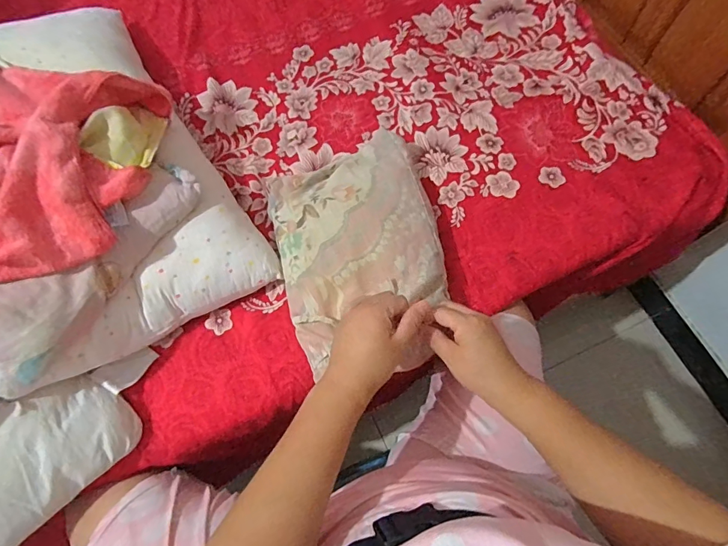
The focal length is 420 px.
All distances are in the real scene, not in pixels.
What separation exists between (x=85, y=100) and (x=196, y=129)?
0.734ft

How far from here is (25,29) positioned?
654 millimetres

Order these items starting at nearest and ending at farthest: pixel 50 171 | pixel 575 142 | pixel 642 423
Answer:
pixel 50 171 < pixel 575 142 < pixel 642 423

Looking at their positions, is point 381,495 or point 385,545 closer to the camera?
point 385,545

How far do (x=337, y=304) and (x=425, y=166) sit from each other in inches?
12.14

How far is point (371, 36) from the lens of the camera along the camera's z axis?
0.842m

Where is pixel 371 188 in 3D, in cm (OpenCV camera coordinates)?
(1.1, -12.8, 64.4)

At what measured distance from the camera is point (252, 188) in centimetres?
71.3

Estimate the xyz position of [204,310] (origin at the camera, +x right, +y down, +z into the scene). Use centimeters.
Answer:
(-23.2, 5.4, 61.6)

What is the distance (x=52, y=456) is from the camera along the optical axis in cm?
50.7

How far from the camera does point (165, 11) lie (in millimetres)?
858

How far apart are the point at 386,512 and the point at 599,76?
0.797m

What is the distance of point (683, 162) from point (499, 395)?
56.2 centimetres

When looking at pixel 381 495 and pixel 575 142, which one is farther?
pixel 575 142

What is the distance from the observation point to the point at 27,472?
498 millimetres

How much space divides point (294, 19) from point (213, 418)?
76.5 cm

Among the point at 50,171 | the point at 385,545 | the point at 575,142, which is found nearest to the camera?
the point at 385,545

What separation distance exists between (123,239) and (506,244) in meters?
0.549

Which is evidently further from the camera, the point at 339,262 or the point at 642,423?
the point at 642,423

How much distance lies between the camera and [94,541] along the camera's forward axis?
527 mm

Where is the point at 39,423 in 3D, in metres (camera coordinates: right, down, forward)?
(-0.390, 0.180, 0.512)

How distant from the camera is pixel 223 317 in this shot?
2.112 ft

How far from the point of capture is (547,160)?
722mm
